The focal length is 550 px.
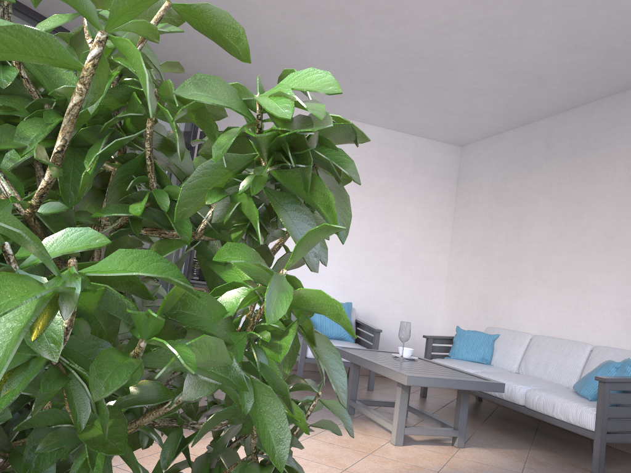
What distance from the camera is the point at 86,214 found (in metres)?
0.35

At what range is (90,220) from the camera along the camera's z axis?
1.16 feet

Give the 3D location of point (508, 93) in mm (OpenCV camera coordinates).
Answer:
(1762, -1306, 5001)

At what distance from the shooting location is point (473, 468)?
10.4 feet

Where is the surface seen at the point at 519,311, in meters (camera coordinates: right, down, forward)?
(2.02, 0.74, 5.40)

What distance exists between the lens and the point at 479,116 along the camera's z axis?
5685 mm

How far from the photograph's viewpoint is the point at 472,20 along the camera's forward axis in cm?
380

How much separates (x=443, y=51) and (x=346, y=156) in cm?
438

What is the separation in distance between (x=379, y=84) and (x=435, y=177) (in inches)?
74.2

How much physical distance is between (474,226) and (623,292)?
7.06ft

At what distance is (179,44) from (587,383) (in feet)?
14.0

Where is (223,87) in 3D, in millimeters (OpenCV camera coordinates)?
(-48, -77, 284)

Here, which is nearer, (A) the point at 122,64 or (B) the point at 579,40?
(A) the point at 122,64

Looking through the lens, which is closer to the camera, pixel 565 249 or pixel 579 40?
pixel 579 40

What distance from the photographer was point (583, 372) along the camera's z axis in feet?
13.9

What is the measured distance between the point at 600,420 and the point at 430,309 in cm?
322

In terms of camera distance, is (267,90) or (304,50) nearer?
(304,50)

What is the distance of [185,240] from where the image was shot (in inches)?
13.3

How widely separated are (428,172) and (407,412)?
3.27 meters

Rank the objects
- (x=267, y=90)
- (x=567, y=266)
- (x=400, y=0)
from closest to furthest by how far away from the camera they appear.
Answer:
(x=400, y=0), (x=567, y=266), (x=267, y=90)

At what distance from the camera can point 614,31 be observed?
3714 mm

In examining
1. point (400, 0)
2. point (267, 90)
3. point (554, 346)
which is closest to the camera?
point (400, 0)

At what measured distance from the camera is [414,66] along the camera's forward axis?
467 centimetres
